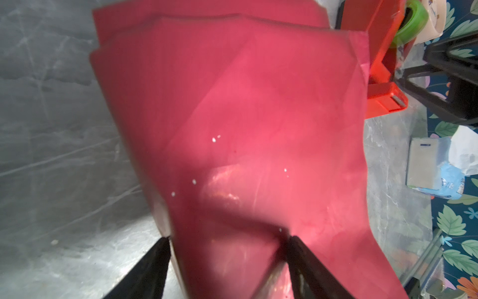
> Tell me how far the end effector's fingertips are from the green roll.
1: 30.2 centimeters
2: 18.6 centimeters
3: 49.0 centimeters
1
